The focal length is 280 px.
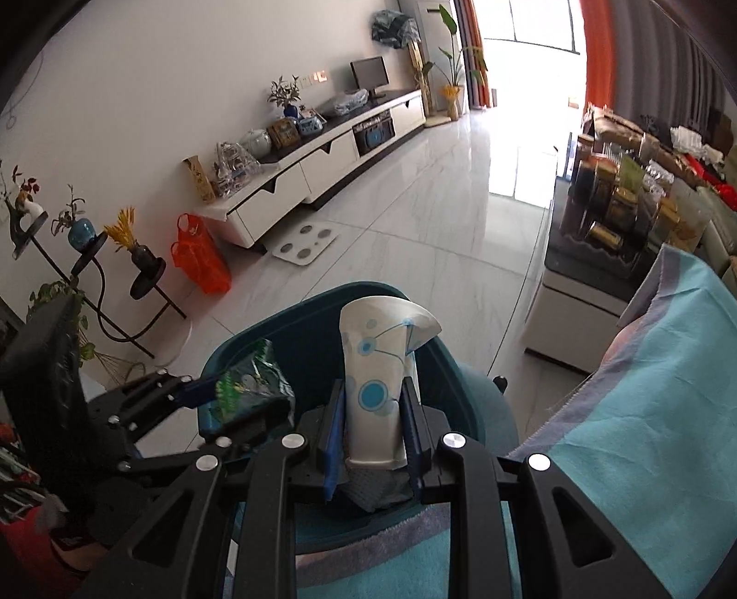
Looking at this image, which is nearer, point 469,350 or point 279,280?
point 469,350

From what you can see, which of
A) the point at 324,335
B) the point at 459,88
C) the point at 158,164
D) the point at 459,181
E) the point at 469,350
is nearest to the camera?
the point at 324,335

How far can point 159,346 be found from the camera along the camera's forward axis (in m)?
1.188

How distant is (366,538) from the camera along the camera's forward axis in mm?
102

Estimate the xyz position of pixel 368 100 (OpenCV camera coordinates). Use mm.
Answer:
(-1, -1587, 1853)

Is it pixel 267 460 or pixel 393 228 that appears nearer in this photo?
pixel 267 460

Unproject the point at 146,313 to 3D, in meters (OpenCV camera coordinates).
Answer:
(-1.221, 0.049, 1.211)

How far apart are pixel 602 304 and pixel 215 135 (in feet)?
5.870

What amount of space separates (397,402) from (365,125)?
1964 millimetres

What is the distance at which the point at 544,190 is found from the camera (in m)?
1.405

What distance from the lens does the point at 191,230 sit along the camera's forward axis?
1.179 metres

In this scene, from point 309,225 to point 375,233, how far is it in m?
0.398

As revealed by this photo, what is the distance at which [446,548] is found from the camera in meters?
0.078

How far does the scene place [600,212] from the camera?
0.599m

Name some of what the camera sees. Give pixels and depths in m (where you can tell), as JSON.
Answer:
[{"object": "blue cloth", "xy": [646, 415]}, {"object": "bin", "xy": [466, 392]}, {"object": "cup", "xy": [376, 377], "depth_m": 0.103}]

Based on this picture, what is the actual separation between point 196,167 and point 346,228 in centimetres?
84.9

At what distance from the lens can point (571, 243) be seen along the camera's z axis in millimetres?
565

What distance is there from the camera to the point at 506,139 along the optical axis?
1.941 metres
